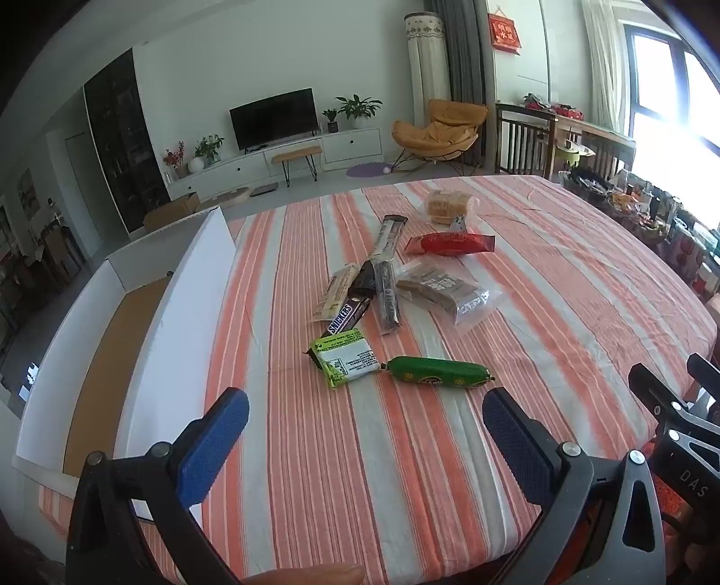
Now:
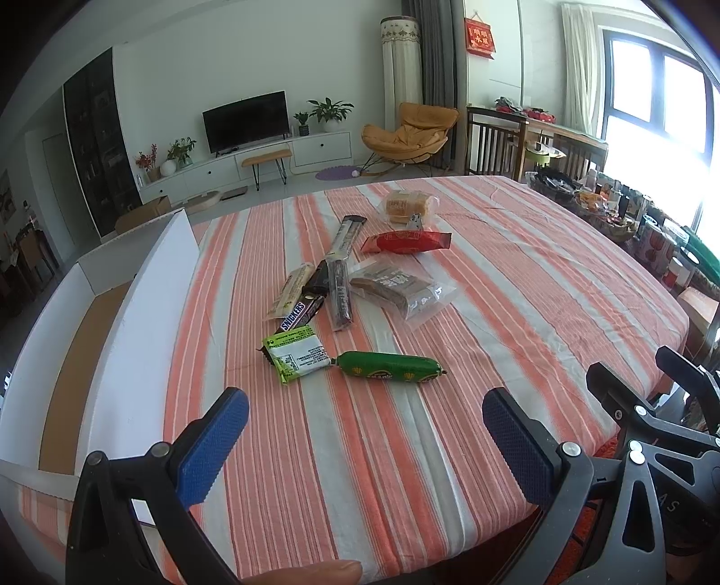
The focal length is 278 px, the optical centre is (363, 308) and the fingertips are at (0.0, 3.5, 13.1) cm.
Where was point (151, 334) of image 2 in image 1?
[190, 334]
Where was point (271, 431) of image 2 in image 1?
[319, 437]
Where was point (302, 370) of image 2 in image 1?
[351, 374]
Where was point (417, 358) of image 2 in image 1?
[466, 364]
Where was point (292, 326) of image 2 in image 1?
[340, 329]
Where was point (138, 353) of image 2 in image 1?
[177, 354]
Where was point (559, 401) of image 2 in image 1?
[598, 409]
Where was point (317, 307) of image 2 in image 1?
[364, 309]
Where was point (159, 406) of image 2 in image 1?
[197, 408]
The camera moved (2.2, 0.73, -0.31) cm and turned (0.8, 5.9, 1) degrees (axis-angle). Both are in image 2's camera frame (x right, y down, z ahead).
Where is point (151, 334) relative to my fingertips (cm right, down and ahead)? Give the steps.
Same point in image 1: (190, 334)
Lens distortion: too large to triangulate
Estimated depth ≈ 24.6 cm
Right of the camera ≈ -24.1 cm
Down from the camera ≈ 2.9 cm
Offset = (right, down, depth) - fingertips = (-24.1, 2.9, 24.6) - (0.0, 3.5, 13.1) = (-24.1, -0.6, 11.5) cm
Between the fingers? no
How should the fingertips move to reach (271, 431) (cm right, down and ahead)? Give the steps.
Same point in image 1: (319, 437)
Lens distortion: too large to triangulate
Estimated depth ≈ 22.0 cm
Right of the camera ≈ -8.2 cm
Down from the camera ≈ 11.0 cm
Offset = (right, down, depth) - fingertips = (-8.2, 11.0, 22.0) - (0.0, 3.5, 13.1) = (-8.2, 7.5, 8.9) cm
Between the fingers? no
